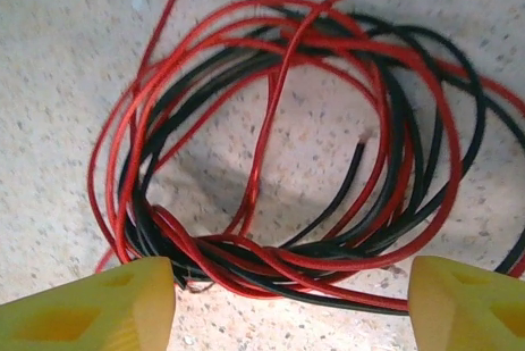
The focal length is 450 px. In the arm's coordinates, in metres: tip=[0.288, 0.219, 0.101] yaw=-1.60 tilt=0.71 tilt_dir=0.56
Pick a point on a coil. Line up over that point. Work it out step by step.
Coil: pixel (261, 259)
Going straight down, the gripper lands at: (380, 230)
Gap right in the picture: about -0.042 m
Gap up in the picture: about -0.010 m
Picture right, in the arm's axes = (cos(yaw), sin(yaw)) = (cos(-1.60), sin(-1.60)) = (-0.029, -1.000)
Picture up, in the arm's axes = (-sin(yaw), cos(yaw)) = (1.000, -0.029)
Move = gap right * picture right + gap up * picture up = -0.042 * (-0.029, -1.000) + (-0.010) * (1.000, -0.029) = (-0.009, 0.042) m
New position = tip + move = (0.288, 0.219) + (-0.009, 0.042) = (0.279, 0.261) m
Distance to move = sqrt((-0.009)^2 + 0.042^2) = 0.043 m
Lined up already (within 0.02 m)? 0.043 >= 0.02, so no
